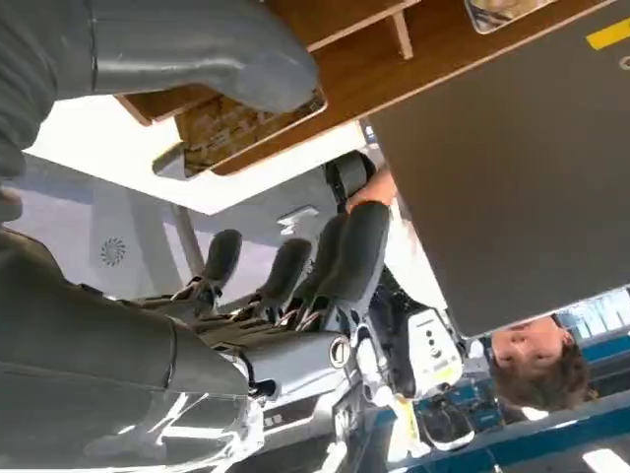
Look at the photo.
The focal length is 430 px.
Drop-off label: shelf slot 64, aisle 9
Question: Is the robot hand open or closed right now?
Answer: Open, with fingers extended.

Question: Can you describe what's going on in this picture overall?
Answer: The view appears upside down, with a dark robotic hand reaching across the left side. A large flat grey panel and some brown wooden surfaces fill the upper right. A person's face shows near the lower right, with blue structures and assorted equipment in the background.

Question: which one closer to camera, the point at <341, 108> or the point at <566, 199>?
Answer: the point at <341, 108>

Question: What's the distance from my viewpoint to the tray seen at <356, 69>?
Answer: ~177mm

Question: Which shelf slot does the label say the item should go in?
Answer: It should go in shelf slot 64.

Question: Depth ordering question: the point at <553, 259> in front of the point at <412, 161> relative to the camera?
Answer: yes

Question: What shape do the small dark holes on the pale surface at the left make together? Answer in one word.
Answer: Circle

